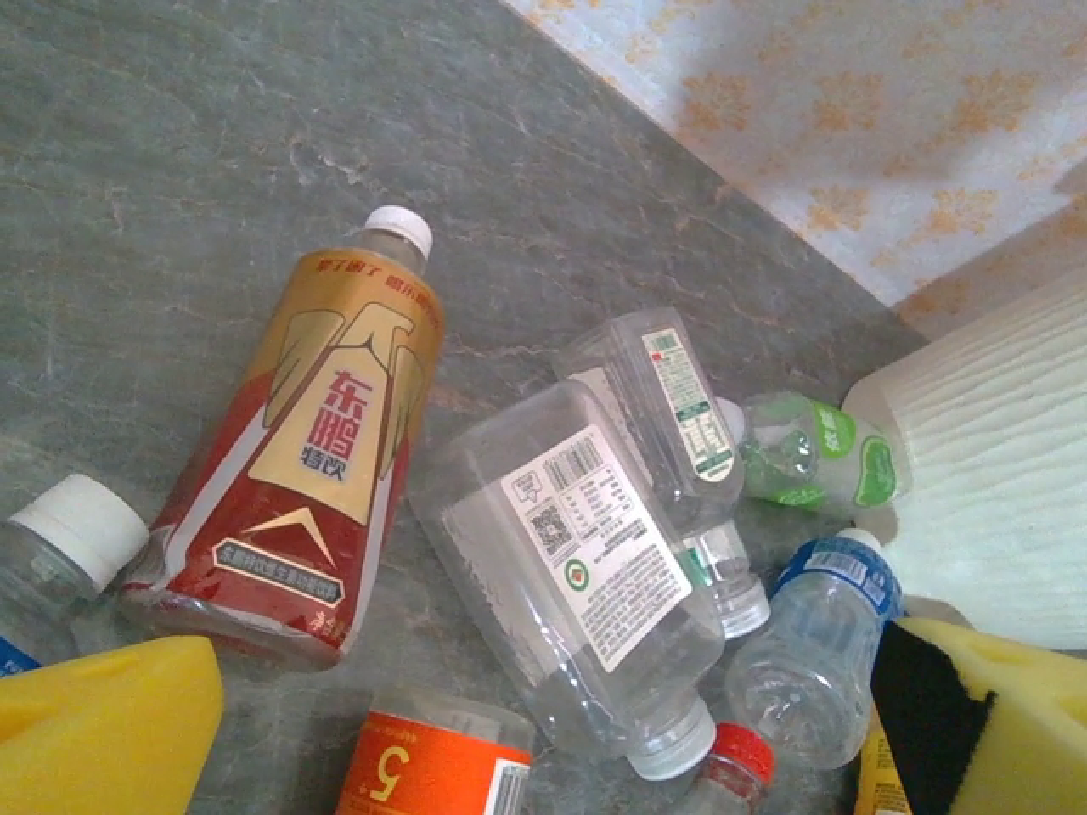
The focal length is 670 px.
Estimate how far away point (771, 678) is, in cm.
31.1
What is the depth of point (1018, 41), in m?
0.430
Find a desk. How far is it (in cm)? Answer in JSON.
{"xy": [170, 170], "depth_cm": 28.3}
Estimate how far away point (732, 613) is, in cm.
31.5
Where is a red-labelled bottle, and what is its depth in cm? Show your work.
Location: (298, 459)
Edges: (236, 394), (399, 488)
Apparent size = sqrt((399 - 236)**2 + (488 - 394)**2) = 188 px
True size ~ 6.1 cm
Depth = focal length * true size / apparent size = 670 * 6.1 / 188 = 21.7 cm
